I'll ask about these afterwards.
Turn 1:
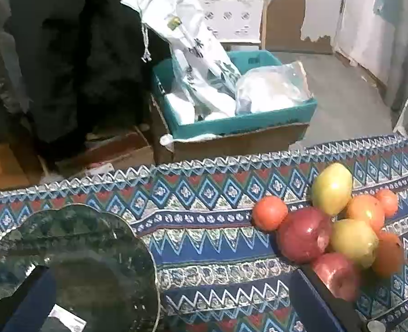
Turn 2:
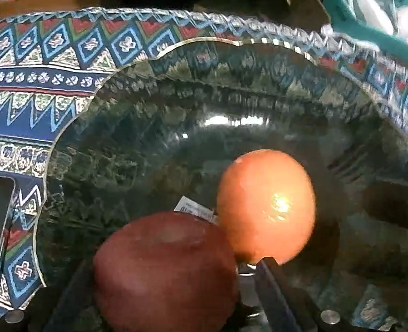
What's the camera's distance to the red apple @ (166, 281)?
98 mm
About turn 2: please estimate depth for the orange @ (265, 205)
135 mm
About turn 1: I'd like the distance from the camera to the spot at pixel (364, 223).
316 mm
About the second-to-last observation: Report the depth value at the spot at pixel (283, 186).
415 mm
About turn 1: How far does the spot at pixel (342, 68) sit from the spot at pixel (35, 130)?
1789 mm
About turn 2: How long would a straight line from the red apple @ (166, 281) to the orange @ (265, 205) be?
63 mm
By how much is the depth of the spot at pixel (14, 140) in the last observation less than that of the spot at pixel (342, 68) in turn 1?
1423 mm
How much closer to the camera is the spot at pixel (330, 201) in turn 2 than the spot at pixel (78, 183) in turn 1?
197 mm
